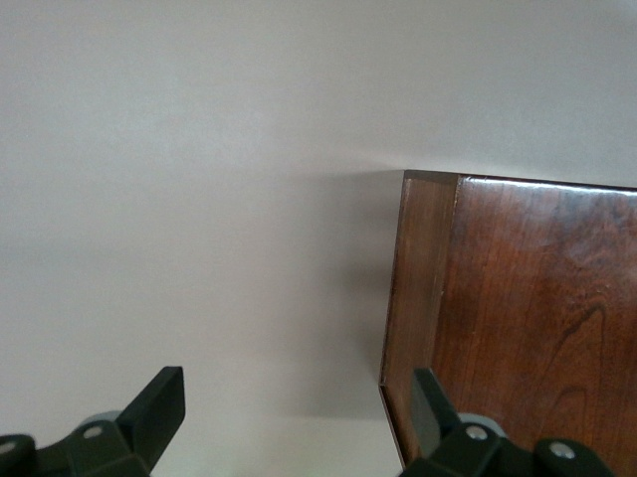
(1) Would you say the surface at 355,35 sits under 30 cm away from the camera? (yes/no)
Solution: No
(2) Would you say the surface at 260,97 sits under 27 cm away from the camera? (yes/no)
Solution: No
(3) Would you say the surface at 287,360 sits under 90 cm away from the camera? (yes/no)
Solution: Yes
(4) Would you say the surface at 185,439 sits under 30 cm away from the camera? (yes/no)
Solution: No
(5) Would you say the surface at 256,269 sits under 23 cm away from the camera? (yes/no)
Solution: No
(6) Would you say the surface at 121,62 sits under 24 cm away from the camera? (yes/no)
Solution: No
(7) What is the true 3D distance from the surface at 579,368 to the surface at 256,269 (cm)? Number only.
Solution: 41.5
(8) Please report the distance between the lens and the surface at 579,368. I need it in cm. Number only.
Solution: 38.7
